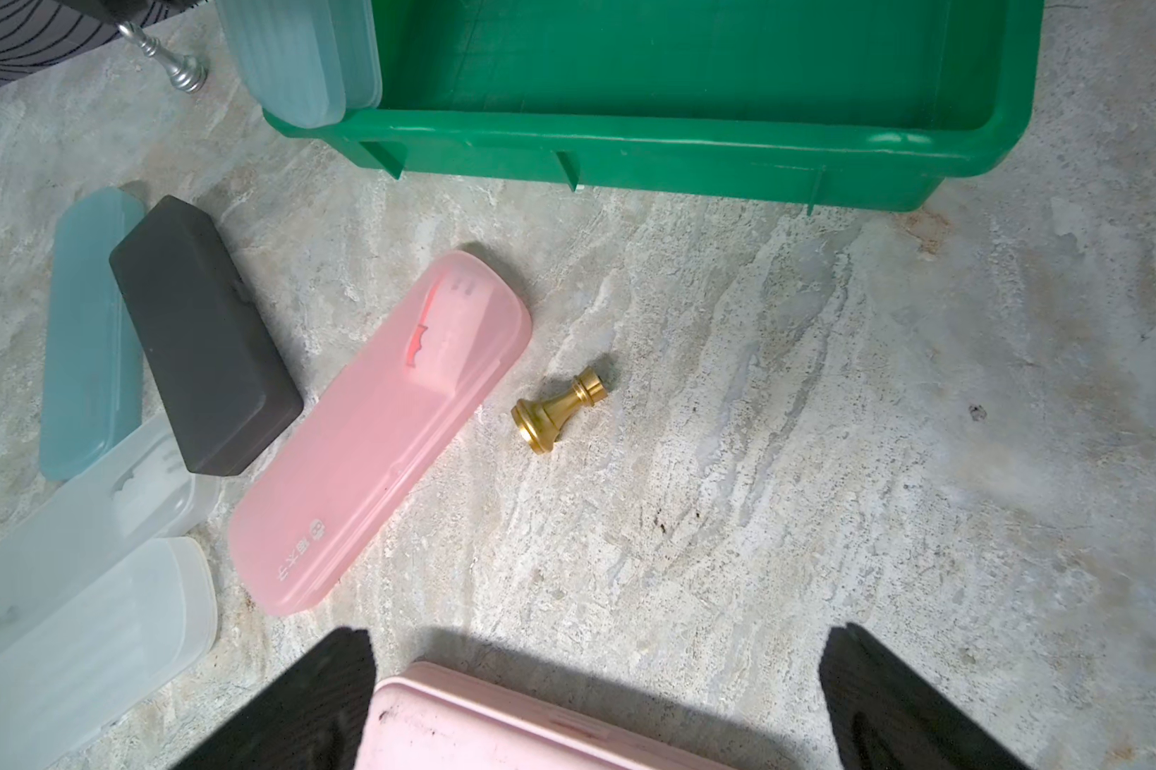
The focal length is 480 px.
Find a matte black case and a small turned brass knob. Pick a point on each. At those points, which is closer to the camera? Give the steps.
Matte black case: pixel (200, 332), depth ≈ 29.8 cm
Small turned brass knob: pixel (556, 411), depth ≈ 23.2 cm
Depths: 23.2 < 29.8
Closer to the camera: small turned brass knob
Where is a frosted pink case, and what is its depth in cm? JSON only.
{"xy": [376, 434], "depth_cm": 25.7}
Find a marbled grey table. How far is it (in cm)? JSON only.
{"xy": [853, 441], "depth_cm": 21.0}
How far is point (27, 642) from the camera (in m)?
0.314
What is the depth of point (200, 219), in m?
0.336
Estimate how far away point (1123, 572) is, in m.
0.176
